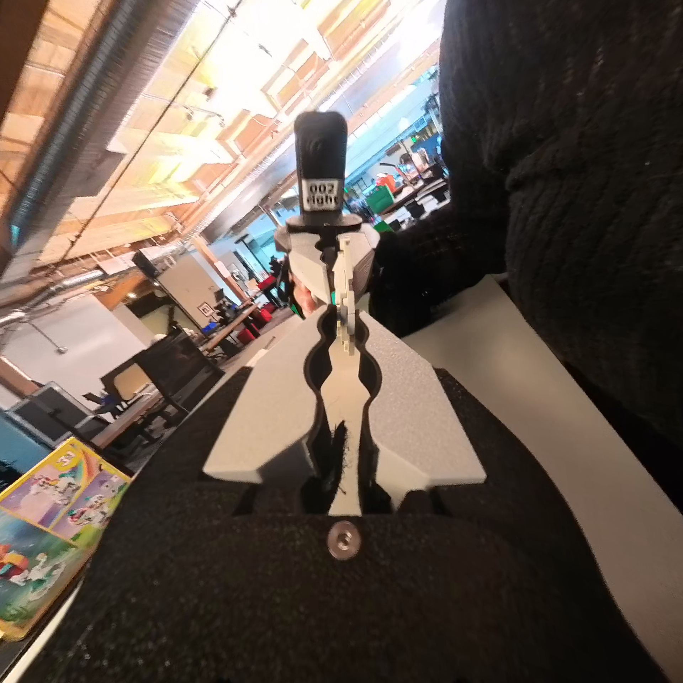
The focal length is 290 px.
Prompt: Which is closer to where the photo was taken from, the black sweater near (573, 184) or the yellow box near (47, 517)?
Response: black sweater

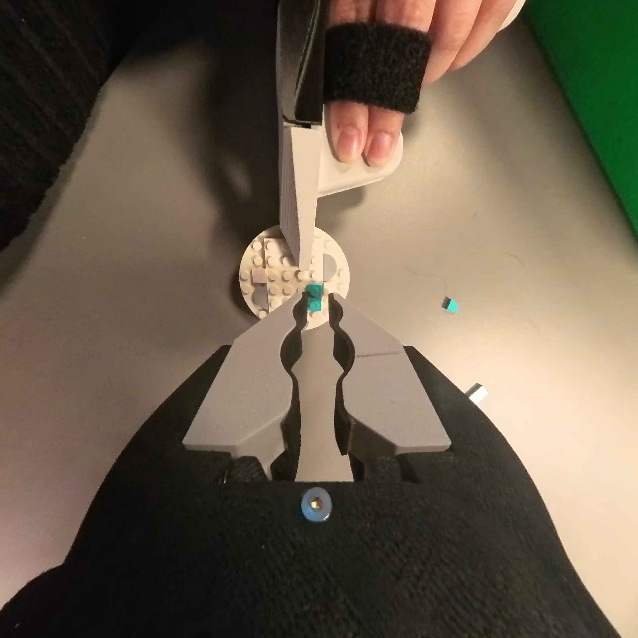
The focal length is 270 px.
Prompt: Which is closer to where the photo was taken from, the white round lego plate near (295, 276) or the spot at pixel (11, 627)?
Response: spot at pixel (11, 627)

